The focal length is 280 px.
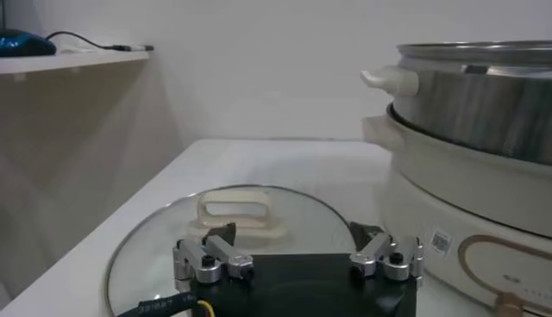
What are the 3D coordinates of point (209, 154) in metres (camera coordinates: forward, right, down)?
(0.609, -0.150, -0.014)

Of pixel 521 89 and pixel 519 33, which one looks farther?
pixel 519 33

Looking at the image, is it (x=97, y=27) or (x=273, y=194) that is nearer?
(x=273, y=194)

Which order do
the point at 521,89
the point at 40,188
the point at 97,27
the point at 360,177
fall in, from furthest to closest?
the point at 40,188 → the point at 97,27 → the point at 360,177 → the point at 521,89

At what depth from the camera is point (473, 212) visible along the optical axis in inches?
9.14

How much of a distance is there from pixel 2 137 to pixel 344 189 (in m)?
0.903

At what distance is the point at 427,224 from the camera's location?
0.270 m

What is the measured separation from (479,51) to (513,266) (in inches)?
6.53

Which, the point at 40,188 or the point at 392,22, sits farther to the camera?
the point at 40,188

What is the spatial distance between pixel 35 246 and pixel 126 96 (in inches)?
25.00

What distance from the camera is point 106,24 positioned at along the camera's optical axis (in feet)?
2.052

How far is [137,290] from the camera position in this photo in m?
0.279

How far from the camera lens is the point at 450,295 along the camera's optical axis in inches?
10.48

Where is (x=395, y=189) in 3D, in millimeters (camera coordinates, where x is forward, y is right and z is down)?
(321, 132, 33)

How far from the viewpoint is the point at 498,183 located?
0.211m

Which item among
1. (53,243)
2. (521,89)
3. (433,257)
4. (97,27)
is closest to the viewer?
(521,89)

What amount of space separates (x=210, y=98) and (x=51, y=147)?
470mm

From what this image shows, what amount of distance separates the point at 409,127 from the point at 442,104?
0.132ft

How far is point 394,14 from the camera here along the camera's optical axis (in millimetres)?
558

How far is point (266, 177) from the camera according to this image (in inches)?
19.85

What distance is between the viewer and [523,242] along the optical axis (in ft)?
0.690

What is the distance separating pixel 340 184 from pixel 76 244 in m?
0.869

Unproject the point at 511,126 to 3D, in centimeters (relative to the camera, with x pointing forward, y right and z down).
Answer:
(19.3, 16.0, -2.4)
